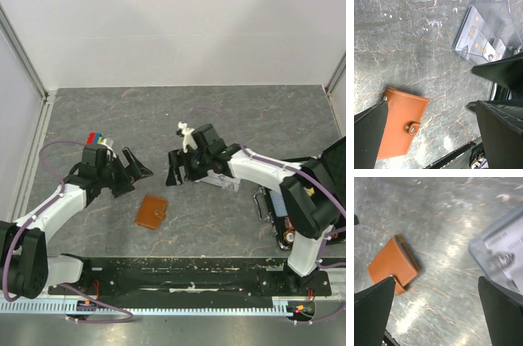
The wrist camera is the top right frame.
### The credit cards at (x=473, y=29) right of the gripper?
yes

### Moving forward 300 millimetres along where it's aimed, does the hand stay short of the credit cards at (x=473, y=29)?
no

